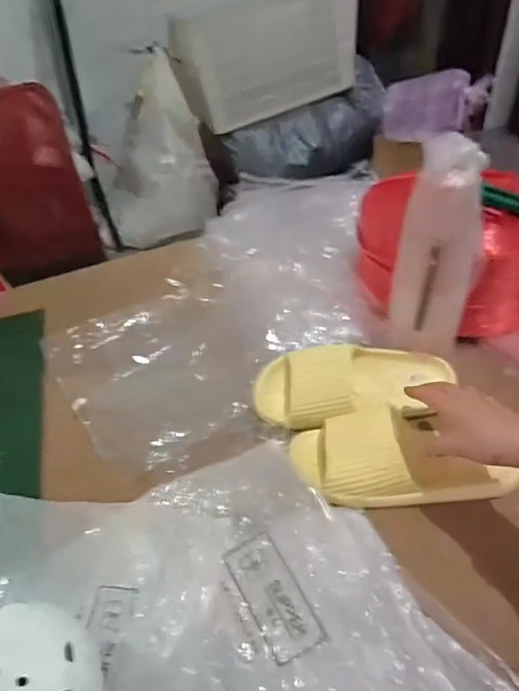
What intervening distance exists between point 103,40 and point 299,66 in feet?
2.418

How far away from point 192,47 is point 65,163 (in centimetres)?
97.0

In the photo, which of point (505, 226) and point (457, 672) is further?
point (505, 226)

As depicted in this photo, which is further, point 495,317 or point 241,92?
point 241,92

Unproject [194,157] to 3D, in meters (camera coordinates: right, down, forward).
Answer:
(-0.245, -0.672, 2.032)

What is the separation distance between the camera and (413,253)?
1.845 ft

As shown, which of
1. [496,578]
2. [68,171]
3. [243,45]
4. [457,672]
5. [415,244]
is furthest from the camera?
[243,45]

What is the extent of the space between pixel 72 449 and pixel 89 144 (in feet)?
5.723

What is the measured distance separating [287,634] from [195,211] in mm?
1890

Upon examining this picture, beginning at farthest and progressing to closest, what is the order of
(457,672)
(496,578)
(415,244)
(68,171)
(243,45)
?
1. (243,45)
2. (68,171)
3. (415,244)
4. (496,578)
5. (457,672)

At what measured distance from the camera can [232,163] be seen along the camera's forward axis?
7.059ft

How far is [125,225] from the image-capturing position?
7.373ft

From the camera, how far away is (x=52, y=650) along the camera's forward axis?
14.40 inches

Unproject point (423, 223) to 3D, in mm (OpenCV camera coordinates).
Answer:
(166, -116, 535)

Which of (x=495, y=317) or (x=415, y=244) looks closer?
(x=415, y=244)

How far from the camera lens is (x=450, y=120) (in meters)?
1.867

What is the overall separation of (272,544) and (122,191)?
201.9 cm

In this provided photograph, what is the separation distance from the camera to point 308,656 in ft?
1.290

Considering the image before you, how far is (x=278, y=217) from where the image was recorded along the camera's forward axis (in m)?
0.785

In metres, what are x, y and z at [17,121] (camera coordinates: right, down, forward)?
(-0.575, -0.510, 1.304)

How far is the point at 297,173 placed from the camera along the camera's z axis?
2003 millimetres

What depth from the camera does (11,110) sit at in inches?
50.57

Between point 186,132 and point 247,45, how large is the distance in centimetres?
38.6
